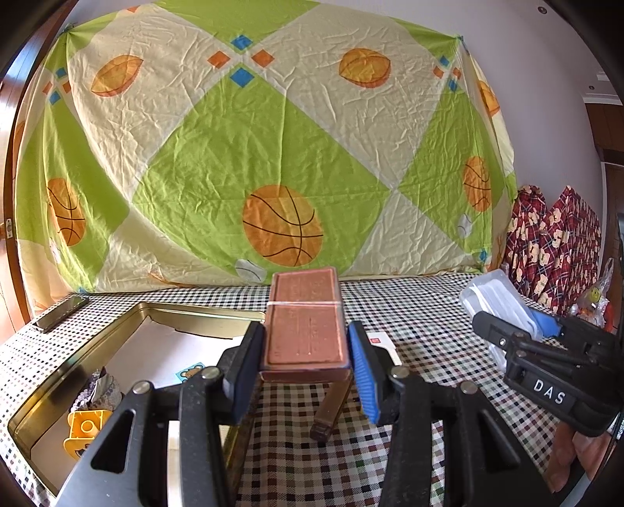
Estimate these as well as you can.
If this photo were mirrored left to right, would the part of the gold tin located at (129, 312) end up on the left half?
no

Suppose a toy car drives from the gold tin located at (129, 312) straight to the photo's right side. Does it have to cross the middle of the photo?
yes

